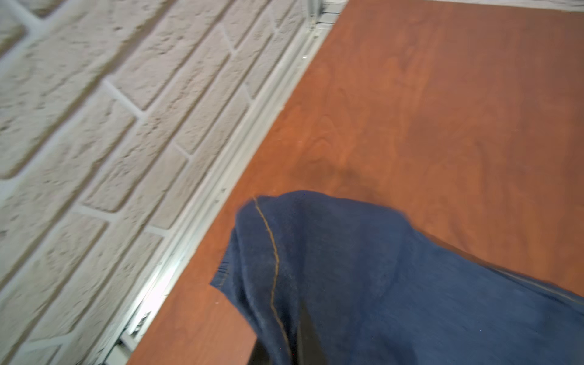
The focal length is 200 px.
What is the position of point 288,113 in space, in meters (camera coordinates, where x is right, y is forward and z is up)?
(0.002, 0.331, 0.112)

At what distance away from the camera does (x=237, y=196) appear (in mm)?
294

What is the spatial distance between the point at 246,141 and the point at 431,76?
29.9cm

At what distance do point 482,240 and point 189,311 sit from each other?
0.339 meters

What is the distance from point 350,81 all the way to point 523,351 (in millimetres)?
345

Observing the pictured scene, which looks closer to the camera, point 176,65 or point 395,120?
point 176,65

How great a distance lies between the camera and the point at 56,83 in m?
0.169

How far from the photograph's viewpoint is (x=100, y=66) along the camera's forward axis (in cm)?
18.8

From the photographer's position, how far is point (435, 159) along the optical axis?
25.5cm

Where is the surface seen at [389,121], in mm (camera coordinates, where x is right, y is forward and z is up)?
(144, 288, 87)

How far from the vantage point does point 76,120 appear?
0.612 feet

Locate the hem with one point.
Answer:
[268, 227]

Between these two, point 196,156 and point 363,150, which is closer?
point 363,150

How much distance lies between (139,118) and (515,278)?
16.51 inches

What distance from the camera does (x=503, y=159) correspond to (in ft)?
0.786

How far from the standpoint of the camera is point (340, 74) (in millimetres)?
339

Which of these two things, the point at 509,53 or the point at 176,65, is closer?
the point at 176,65

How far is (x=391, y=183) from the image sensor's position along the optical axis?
256mm
